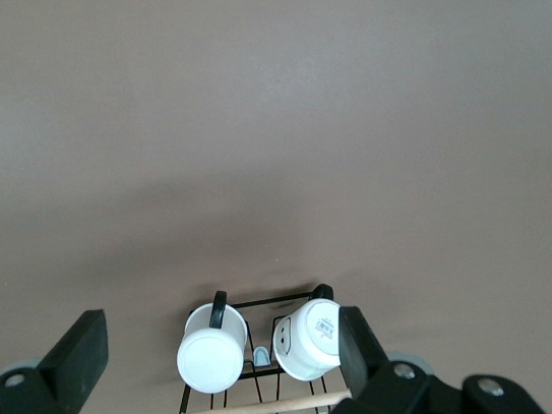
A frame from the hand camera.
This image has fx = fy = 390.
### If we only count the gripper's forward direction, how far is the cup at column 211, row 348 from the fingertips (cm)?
Moving straight along its axis, the tool tip reaches the level of the cup at column 211, row 348 after 32.7 cm.

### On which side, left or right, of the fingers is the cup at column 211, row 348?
For alignment with the cup at column 211, row 348, the direction of travel is left.

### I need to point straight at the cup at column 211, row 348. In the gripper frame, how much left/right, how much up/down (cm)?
The sideways and vertical offset from the gripper's axis to the cup at column 211, row 348 is 3.5 cm left and 21.1 cm down.

